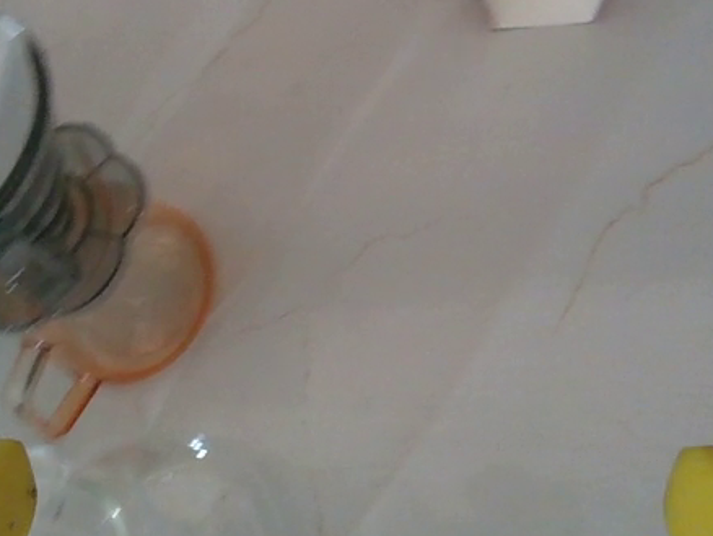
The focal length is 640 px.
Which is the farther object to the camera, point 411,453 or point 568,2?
point 568,2

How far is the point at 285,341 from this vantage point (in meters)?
0.331

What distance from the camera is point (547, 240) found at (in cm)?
32.0

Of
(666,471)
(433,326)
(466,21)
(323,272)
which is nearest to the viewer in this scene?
(666,471)

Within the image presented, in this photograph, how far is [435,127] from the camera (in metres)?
0.352

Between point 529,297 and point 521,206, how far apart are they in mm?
48

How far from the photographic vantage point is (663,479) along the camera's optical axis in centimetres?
27.8

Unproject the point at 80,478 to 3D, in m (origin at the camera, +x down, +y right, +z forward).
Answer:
(0.109, -0.143, 0.330)

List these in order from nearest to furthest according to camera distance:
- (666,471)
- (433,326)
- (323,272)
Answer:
(666,471), (433,326), (323,272)

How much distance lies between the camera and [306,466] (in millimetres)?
309

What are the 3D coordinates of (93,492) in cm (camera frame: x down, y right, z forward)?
(11.5, -13.5, 32.6)

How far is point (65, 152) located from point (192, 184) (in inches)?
4.35

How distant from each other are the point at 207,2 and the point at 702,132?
12.16 inches

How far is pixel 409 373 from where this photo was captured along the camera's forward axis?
0.314 meters

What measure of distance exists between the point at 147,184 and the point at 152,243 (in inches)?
1.59

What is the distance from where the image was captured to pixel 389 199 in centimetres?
34.4

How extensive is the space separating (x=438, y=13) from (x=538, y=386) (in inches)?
8.75

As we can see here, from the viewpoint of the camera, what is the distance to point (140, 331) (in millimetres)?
343

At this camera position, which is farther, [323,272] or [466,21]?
[466,21]

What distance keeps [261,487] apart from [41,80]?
0.677 ft

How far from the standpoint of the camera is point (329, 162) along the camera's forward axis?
0.359 meters

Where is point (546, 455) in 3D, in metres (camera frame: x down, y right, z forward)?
(0.084, 0.085, 0.290)

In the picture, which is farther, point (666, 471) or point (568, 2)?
point (568, 2)
